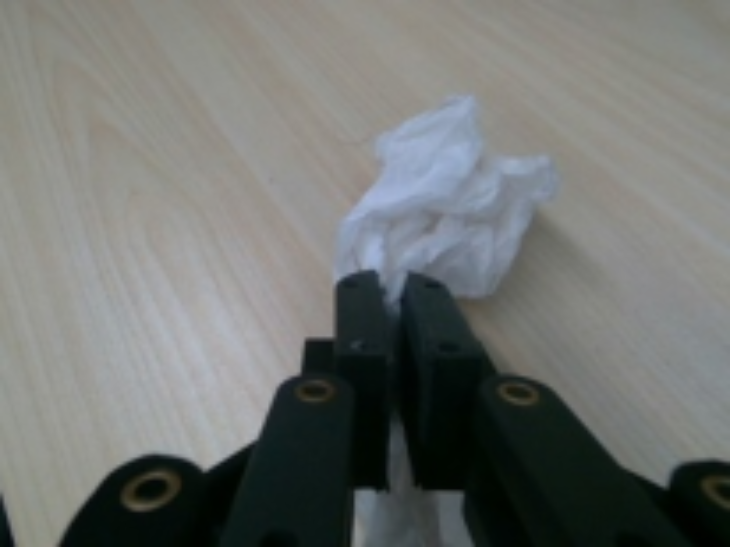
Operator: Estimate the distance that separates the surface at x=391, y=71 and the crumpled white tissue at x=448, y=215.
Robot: The crumpled white tissue at x=448, y=215 lies at a distance from the surface at x=391, y=71 of about 7.6 centimeters.
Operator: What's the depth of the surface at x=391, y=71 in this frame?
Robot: The surface at x=391, y=71 is at a depth of 16.6 centimeters.
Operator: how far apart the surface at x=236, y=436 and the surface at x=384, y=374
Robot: Between the surface at x=236, y=436 and the surface at x=384, y=374, the distance is 6.6 centimeters.
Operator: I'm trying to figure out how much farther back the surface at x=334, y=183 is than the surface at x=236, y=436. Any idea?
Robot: Along the optical axis, the surface at x=334, y=183 lies beyond the surface at x=236, y=436 by 2.7 centimeters.
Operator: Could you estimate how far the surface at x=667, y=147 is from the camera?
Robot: The distance from the camera to the surface at x=667, y=147 is 14.2 centimeters.
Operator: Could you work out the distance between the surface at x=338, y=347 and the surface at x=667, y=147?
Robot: The actual distance between the surface at x=338, y=347 and the surface at x=667, y=147 is close to 11.9 centimeters.
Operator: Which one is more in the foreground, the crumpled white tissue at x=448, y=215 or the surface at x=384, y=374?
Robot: Measured from the camera, the closer of the crumpled white tissue at x=448, y=215 and the surface at x=384, y=374 is the surface at x=384, y=374.
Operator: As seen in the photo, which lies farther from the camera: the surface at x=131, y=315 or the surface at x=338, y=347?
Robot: Seen from the camera, of the surface at x=131, y=315 and the surface at x=338, y=347 the further one is the surface at x=131, y=315.
